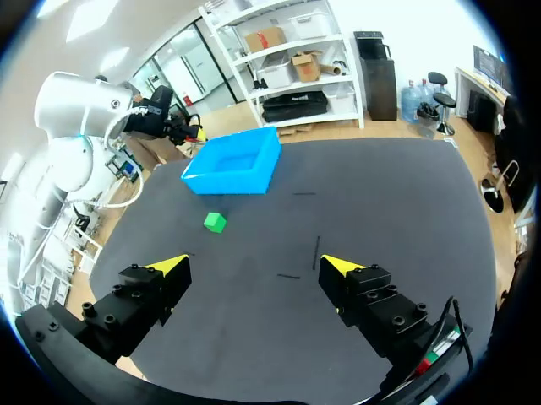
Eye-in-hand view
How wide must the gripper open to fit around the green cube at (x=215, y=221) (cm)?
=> Something like 4.2 centimetres.
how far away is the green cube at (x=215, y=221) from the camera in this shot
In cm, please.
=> Somewhere near 34.8 centimetres.
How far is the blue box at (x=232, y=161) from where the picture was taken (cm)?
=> I'd say 51.9 centimetres.
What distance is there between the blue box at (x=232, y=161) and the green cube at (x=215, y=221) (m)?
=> roughly 0.230 metres
